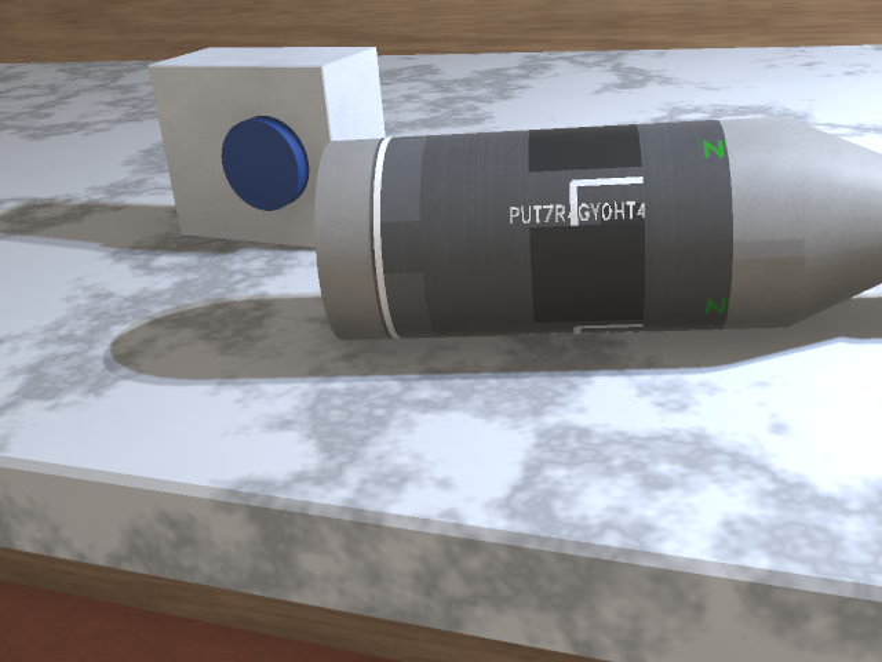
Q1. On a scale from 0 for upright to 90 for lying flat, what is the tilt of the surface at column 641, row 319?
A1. roughly 39°

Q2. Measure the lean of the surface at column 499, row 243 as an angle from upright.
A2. roughly 16°

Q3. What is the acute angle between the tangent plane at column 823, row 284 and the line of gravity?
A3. roughly 18°

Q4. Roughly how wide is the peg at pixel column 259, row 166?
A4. roughly 0.034m

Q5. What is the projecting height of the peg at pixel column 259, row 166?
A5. roughly 0.007m

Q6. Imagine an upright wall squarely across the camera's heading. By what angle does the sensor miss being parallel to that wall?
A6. roughly 24°

